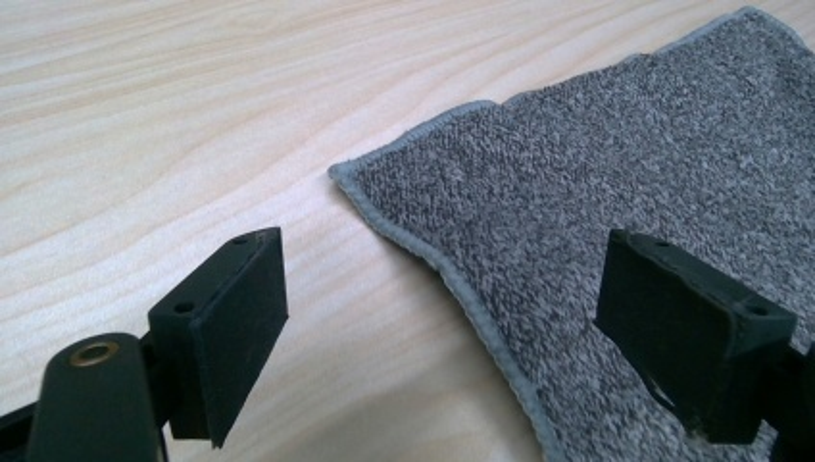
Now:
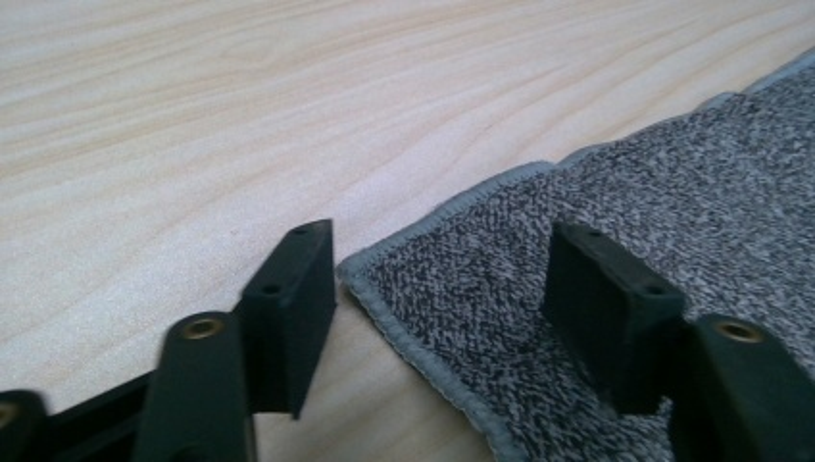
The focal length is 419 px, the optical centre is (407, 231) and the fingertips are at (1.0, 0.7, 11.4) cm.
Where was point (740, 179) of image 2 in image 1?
[641, 116]
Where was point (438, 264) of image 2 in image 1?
[405, 169]
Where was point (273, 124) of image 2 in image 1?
[274, 74]
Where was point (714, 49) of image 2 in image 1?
[630, 22]
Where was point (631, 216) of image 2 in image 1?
[552, 137]
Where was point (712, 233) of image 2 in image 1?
[616, 152]
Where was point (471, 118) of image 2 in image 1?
[432, 71]
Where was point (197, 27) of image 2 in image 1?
[209, 2]
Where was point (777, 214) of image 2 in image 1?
[668, 141]
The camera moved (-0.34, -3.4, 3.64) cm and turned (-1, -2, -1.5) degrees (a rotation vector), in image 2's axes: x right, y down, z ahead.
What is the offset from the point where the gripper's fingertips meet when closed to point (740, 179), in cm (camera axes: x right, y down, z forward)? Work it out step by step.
Same point in image 1: (641, 116)
Lens distortion: small
Without the rotation = (641, 116) rotated by (1, 2, 1.5) degrees = (665, 112)
Disparity in x = 665 - 740 = -75 px
Pixels from centre = 665 - 407 = 258 px
Depth = (focal length × move right - pixels from centre × move ahead) / disparity = (419 × (-0.34) - 258 × 3.64) / (-75) = (-142.46 - 939.12) / (-75) = -1081.58 / (-75) = 14.4 cm
Right of the camera ≈ 11.6 cm
Down from the camera ≈ -1.8 cm
Offset = (right, down, depth) - fingertips = (11.6, -1.8, 14.4) - (1.0, 0.7, 11.4) = (10.6, -2.5, 3.0) cm
If I closed now, would that point be between the fingertips? no
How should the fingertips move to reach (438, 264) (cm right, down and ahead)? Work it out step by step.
Same point in image 1: (405, 169)
Lens distortion: small
Without the rotation = (405, 169) rotated by (1, 2, 1.5) degrees = (421, 162)
Disparity in y = 162 - 264 = -102 px
Pixels from centre = 162 - 231 = -69 px
Depth = (focal length × move down - pixels from centre × move ahead) / disparity = (419 × (-3.4) - (-69) × 3.64) / (-102) = (-1424.6 - (-251.16)) / (-102) = -1173.44 / (-102) = 11.5 cm
Right of the camera = (x - centre x) × depth / focal length = (438 - 407) × 11.5 / 419 = 0.9 cm
Down from the camera = (y - centre y) × depth / focal length = (264 - 231) × 11.5 / 419 = 0.9 cm
Offset = (right, down, depth) - fingertips = (0.9, 0.9, 11.5) - (1.0, 0.7, 11.4) = (-0.1, 0.2, 0.1) cm
If I closed now, would that point be between the fingertips? yes
